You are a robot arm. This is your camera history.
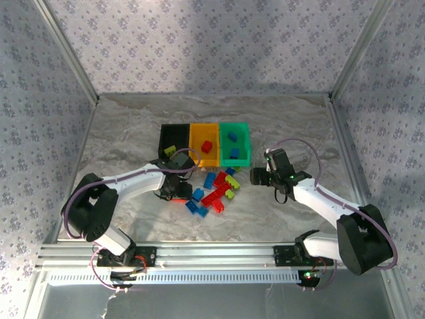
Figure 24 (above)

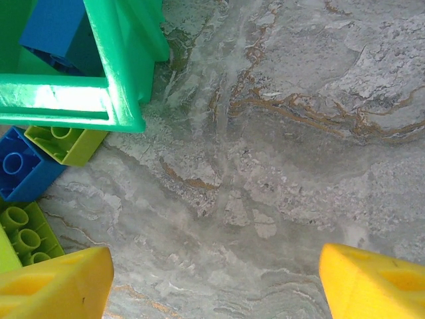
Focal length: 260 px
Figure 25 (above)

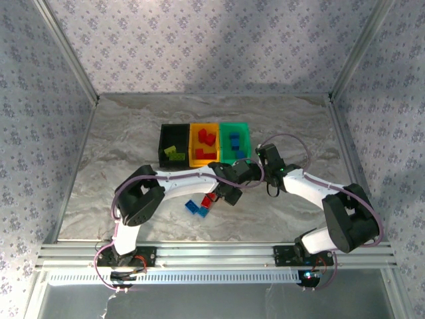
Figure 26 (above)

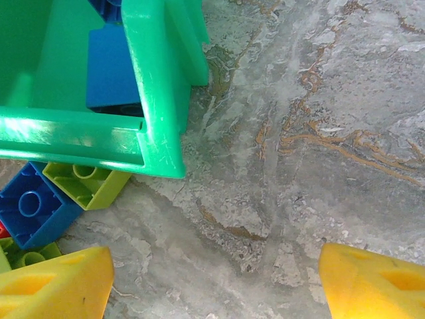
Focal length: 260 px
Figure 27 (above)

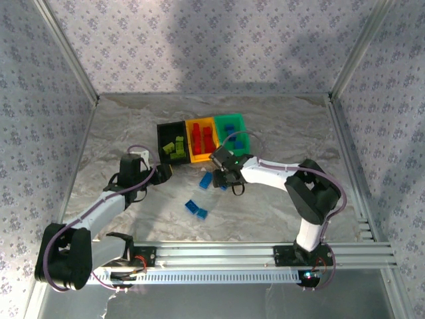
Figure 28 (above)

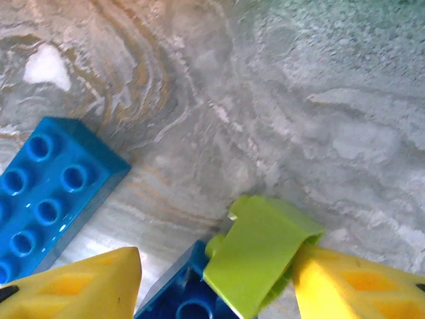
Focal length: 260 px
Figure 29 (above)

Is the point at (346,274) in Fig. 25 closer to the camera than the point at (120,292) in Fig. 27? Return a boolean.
True

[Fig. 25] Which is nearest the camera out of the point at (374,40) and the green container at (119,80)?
green container at (119,80)

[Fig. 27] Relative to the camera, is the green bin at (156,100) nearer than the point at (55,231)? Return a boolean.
True

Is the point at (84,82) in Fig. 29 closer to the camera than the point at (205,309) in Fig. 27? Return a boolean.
True

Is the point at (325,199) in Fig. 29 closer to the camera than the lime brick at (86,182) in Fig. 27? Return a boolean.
True

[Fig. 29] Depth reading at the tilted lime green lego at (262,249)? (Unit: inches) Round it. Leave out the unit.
3

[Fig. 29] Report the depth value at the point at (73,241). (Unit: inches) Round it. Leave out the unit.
5

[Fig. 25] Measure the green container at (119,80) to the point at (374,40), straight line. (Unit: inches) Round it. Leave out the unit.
6

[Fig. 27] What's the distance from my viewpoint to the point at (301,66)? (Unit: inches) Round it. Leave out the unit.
5

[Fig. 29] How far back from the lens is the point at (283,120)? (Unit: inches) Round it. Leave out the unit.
4

